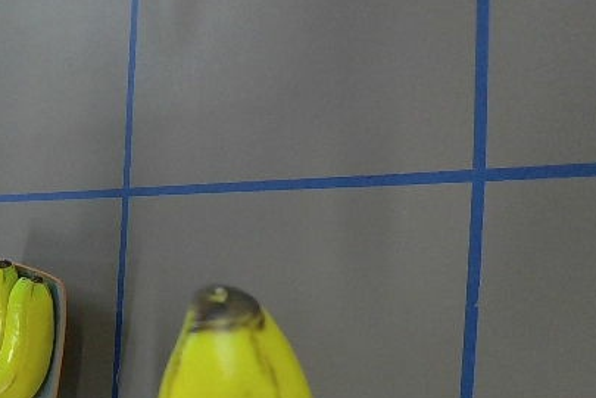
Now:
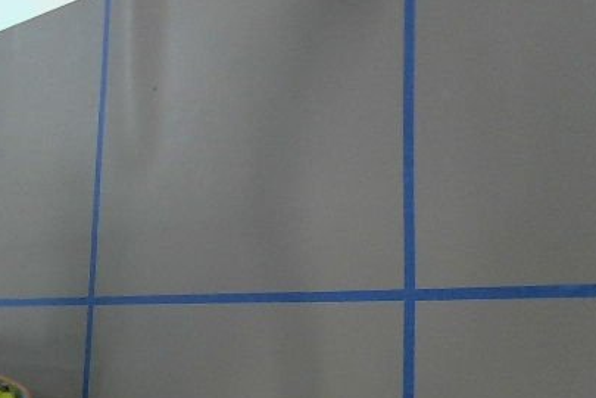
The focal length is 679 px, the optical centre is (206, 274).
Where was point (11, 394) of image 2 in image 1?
[44, 285]
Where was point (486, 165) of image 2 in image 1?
[570, 29]
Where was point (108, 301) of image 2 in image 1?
[144, 192]
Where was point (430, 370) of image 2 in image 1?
[494, 254]
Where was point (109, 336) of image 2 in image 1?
[145, 228]
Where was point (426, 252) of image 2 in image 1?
[495, 128]
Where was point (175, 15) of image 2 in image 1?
out of view
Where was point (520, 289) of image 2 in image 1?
out of view
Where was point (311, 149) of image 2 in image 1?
[370, 19]
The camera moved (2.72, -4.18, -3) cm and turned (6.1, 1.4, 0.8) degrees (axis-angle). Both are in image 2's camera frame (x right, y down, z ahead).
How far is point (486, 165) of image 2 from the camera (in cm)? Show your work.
Match in image 1: (570, 29)
Lens distortion: small
With the camera's turn undone = (570, 29) rotated by (-6.1, -1.4, -0.8) degrees = (535, 106)
Shift in y = 106 - 165 = -59 px
Pixels from centre = 106 - 274 = -168 px
Depth = (focal length * move down - pixels from centre * move ahead) / shift = (679 * (-4.18) - (-168) * (-3)) / (-59) = (-2838.22 - 504) / (-59) = -3342.22 / (-59) = 56.6 cm
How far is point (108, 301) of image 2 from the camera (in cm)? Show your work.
Match in image 1: (144, 192)
Lens distortion: small
With the camera's turn undone = (144, 192) rotated by (-6.1, -1.4, -0.8) degrees = (127, 266)
Shift in y = 266 - 301 = -35 px
Pixels from centre = 266 - 274 = -8 px
Depth = (focal length * move down - pixels from centre * move ahead) / shift = (679 * (-4.18) - (-8) * (-3)) / (-35) = (-2838.22 - 24) / (-35) = -2862.22 / (-35) = 81.8 cm
